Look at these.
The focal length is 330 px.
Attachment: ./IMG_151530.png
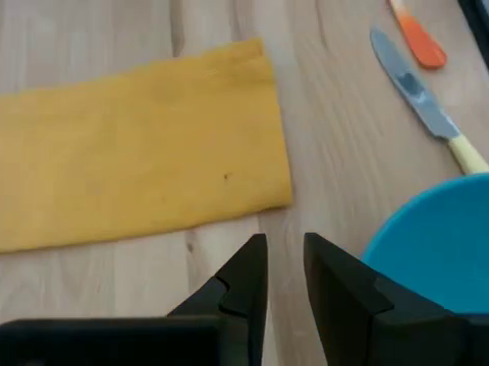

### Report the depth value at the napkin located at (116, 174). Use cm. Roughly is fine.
roughly 22 cm

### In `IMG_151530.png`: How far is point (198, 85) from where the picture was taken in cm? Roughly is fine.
roughly 23 cm

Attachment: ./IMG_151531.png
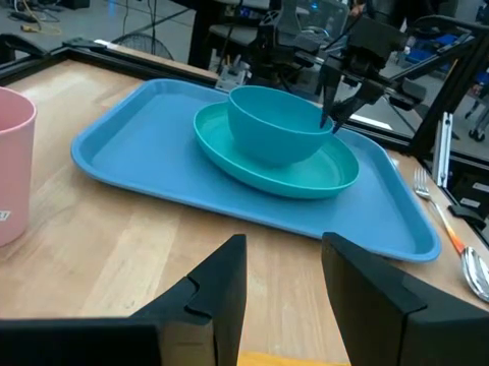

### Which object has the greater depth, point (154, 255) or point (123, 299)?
point (154, 255)

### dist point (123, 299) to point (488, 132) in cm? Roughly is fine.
roughly 487 cm

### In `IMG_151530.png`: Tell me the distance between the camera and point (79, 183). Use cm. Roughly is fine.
roughly 22 cm

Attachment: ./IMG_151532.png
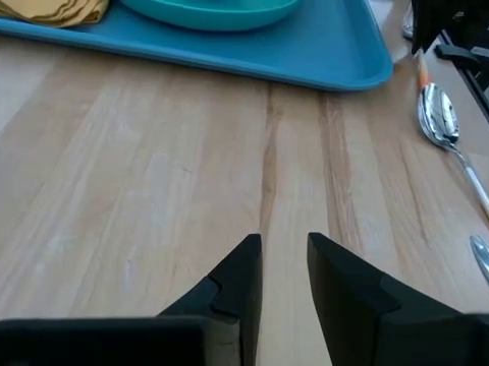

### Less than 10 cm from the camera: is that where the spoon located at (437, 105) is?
no

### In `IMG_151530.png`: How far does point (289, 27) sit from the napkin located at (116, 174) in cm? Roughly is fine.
roughly 17 cm

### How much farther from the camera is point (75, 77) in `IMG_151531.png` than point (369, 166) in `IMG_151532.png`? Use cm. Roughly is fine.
32 cm

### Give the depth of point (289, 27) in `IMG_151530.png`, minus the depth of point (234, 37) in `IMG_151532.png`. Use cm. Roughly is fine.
-10 cm

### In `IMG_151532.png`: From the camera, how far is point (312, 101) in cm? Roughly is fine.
roughly 31 cm

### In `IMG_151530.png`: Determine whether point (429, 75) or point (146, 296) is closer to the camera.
point (146, 296)

